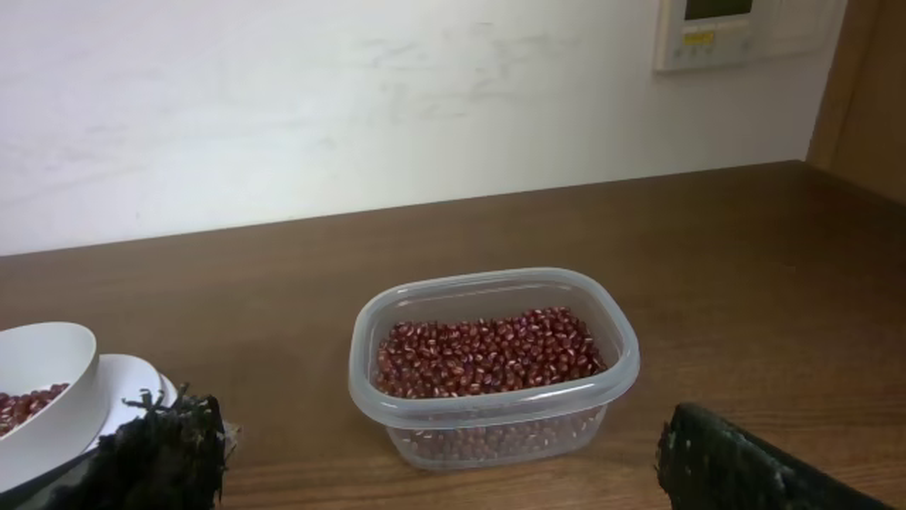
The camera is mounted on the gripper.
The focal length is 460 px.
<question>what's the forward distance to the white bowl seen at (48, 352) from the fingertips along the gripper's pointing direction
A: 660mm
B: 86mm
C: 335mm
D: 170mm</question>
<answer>D</answer>
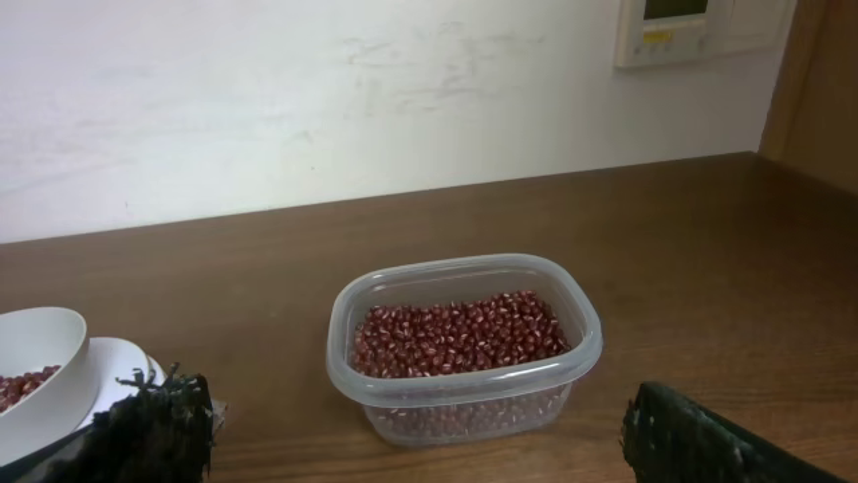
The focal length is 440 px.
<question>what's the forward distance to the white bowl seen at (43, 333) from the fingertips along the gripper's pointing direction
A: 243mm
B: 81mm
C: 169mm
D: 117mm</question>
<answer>C</answer>
